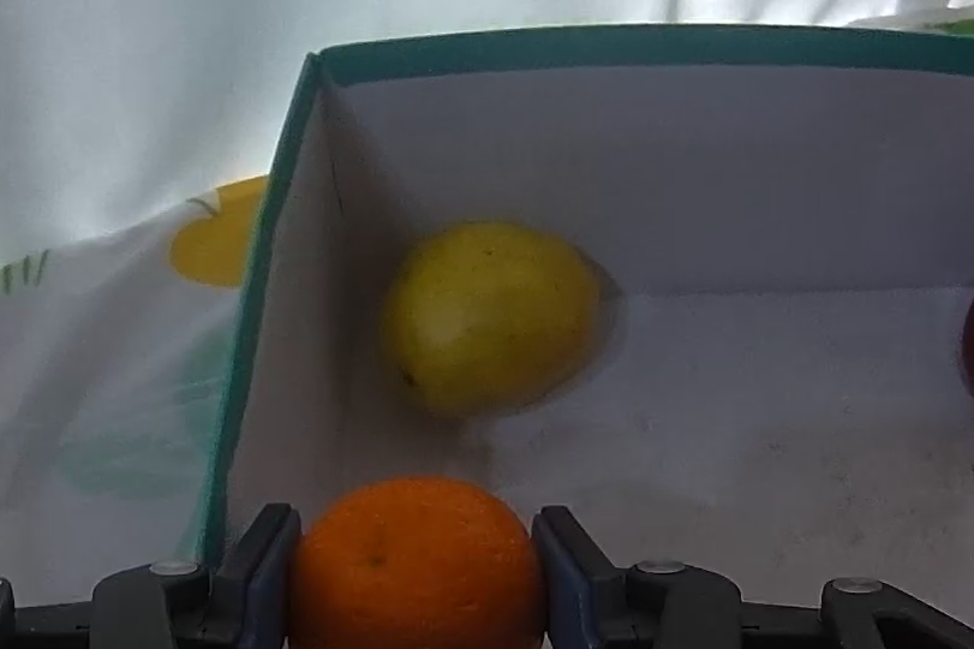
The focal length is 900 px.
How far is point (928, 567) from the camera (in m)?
0.226
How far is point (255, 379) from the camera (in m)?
0.175
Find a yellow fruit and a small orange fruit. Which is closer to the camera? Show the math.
Yellow fruit: pixel (491, 305), depth ≈ 24.5 cm
Small orange fruit: pixel (418, 577), depth ≈ 11.6 cm
Depths: 11.6 < 24.5
Answer: small orange fruit
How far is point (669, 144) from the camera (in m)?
0.252
